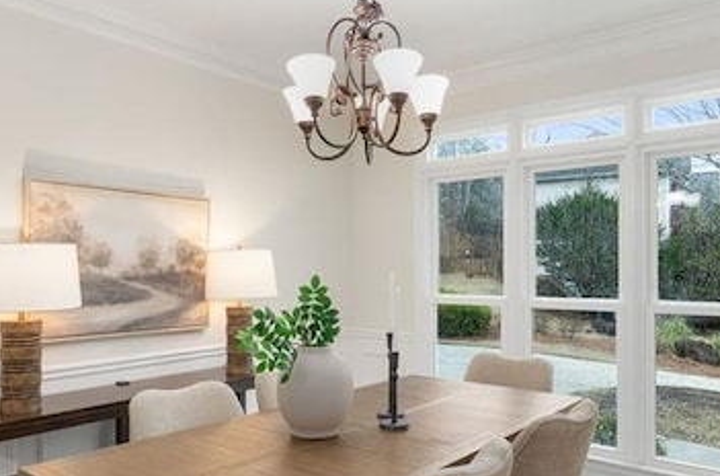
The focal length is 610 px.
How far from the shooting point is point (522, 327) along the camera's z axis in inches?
160

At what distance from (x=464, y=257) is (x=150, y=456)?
117 inches

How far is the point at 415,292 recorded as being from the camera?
454 centimetres

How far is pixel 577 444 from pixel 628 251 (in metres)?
2.09

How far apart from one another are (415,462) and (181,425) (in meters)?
0.99

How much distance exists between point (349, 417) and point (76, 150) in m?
2.06

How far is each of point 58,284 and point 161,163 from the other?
3.77ft

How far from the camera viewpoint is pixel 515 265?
4099 mm

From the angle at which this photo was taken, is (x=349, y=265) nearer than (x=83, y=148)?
No

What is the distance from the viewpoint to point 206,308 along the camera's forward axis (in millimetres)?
3765

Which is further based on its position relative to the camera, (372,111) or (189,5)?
(189,5)

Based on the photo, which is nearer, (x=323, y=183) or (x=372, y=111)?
(x=372, y=111)

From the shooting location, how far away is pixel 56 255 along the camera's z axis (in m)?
2.70

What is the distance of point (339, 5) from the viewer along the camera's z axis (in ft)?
10.8

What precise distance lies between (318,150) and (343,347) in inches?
62.0

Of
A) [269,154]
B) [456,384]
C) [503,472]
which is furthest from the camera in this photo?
[269,154]

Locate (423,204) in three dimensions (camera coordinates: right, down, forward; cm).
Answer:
(47, -24, 454)

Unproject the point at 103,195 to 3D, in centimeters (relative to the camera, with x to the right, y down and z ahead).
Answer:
(-138, -22, 329)

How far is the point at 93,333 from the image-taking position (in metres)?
3.21

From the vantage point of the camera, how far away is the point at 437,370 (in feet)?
14.6

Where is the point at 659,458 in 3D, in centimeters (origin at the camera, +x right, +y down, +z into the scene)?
(177, 131, 351)

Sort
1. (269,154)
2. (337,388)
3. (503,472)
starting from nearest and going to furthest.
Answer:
(503,472) < (337,388) < (269,154)

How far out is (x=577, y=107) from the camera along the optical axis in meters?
3.88
